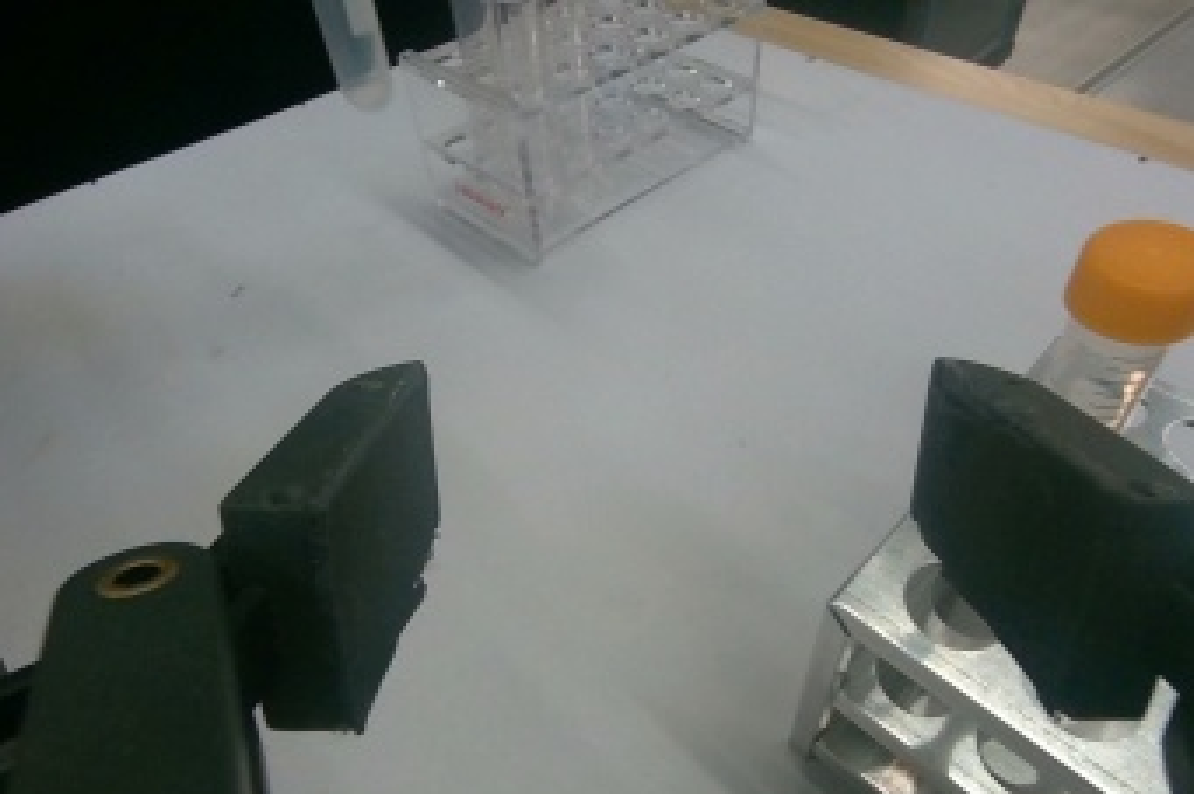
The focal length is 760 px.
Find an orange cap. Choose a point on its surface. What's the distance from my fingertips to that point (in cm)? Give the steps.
Where the fingertips would meet: at (682, 478), depth: about 11.2 cm
Orange cap: at (1150, 267), depth: about 12.1 cm
Ahead = object depth - fingertip depth = 12.1 - 11.2 = 0.9 cm
Right of the fingertips: about 7.6 cm
Down from the fingertips: about -3.3 cm
Straight-line distance = sqrt(ahead^2 + right^2 + down^2) = sqrt(0.9^2 + 7.6^2 + (-3.3)^2) = 8.3 cm
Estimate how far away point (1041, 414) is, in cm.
8.2
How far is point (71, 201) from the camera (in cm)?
39.5
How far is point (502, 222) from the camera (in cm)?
34.1
